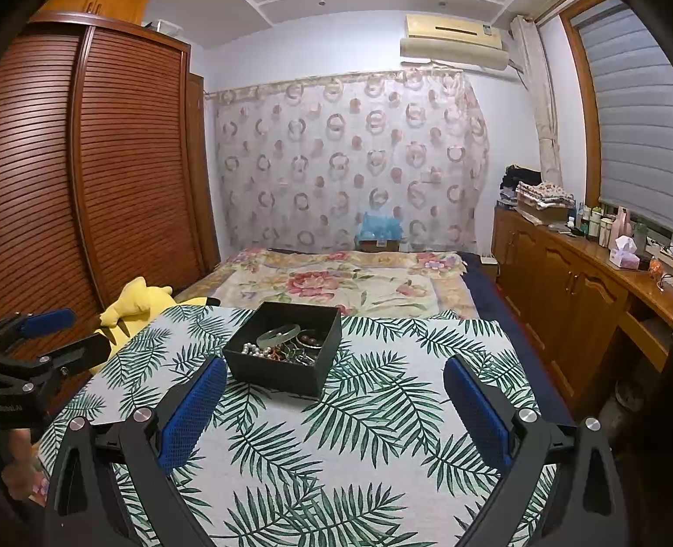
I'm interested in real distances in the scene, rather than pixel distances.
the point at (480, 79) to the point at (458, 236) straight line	4.6 ft
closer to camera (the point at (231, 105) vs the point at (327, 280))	The point at (327, 280)
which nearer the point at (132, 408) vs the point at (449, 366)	The point at (449, 366)
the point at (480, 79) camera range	5.0 ft
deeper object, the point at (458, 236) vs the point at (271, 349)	The point at (458, 236)
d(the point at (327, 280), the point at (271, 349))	3.1 ft
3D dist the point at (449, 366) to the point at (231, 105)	8.5 ft
